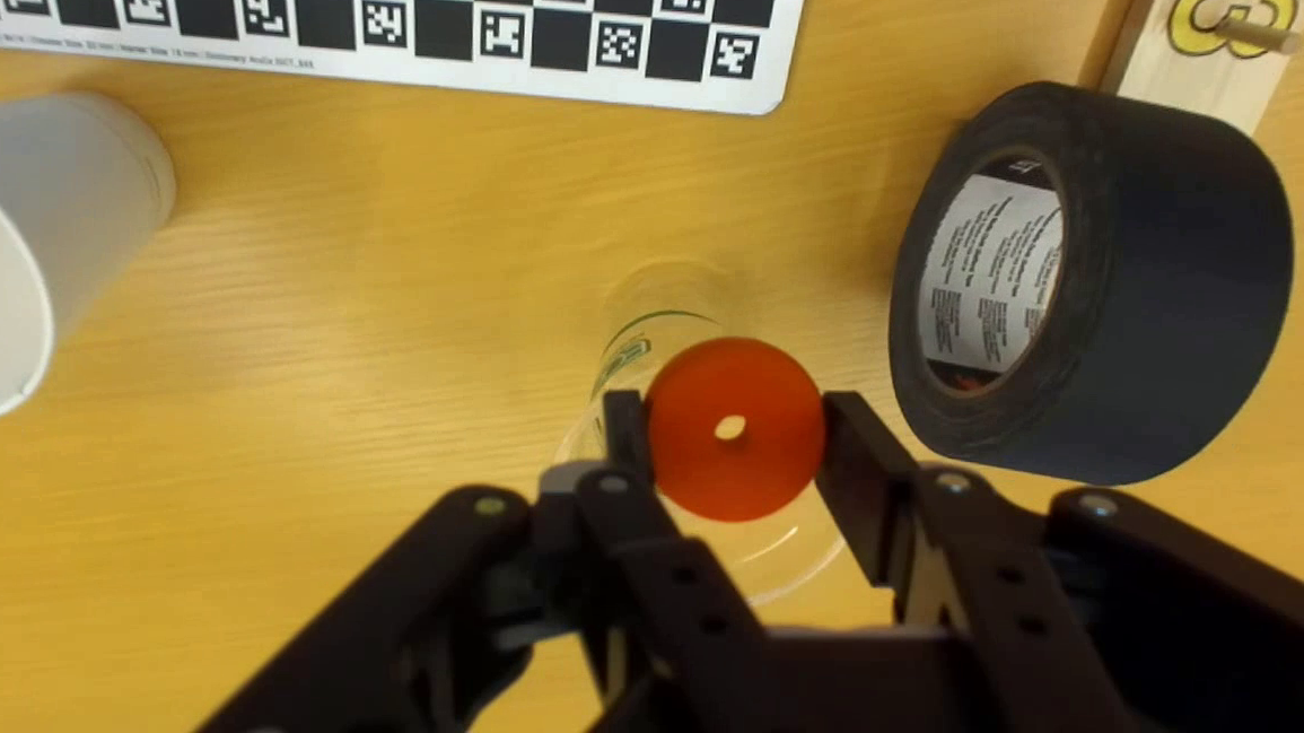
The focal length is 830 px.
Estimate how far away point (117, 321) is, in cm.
34.3
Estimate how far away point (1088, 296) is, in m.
0.214
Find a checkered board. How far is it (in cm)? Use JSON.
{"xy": [644, 17], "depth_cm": 27.9}
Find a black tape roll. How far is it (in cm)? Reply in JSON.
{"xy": [1091, 403], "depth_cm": 22.0}
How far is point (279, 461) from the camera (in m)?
0.376
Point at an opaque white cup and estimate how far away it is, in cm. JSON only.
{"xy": [17, 192], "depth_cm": 22.2}
